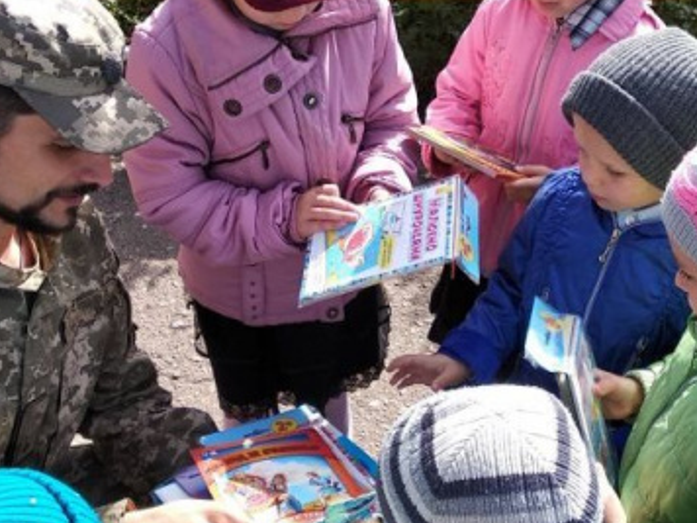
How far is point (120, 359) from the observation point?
2674mm

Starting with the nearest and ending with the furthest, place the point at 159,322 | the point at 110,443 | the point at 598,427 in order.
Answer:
the point at 598,427 → the point at 110,443 → the point at 159,322

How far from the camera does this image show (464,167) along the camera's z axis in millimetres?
3205

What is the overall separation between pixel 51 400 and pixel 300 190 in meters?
0.82

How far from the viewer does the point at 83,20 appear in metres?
2.19

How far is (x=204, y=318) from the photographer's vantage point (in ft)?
10.7

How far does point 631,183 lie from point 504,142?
0.81 meters

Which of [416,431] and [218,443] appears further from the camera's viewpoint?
[218,443]

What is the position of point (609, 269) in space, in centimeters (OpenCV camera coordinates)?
(58, 2, 262)

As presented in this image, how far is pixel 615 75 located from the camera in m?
2.50

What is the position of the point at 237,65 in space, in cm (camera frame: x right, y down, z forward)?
(-26, -46, 274)

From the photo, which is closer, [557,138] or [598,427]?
[598,427]

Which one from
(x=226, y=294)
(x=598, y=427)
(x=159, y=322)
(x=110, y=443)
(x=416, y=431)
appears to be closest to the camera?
(x=416, y=431)

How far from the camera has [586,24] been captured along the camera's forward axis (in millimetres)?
3104

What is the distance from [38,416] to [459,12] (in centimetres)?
377

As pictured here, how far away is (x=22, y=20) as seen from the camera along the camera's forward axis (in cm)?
209

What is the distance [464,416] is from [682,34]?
144cm

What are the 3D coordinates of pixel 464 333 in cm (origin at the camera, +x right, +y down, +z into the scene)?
(28, 17, 282)

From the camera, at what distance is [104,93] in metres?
2.21

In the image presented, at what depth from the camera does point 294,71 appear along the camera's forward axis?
110 inches

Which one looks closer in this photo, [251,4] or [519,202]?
[251,4]

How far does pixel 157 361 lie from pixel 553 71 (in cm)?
192

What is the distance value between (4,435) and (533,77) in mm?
1672
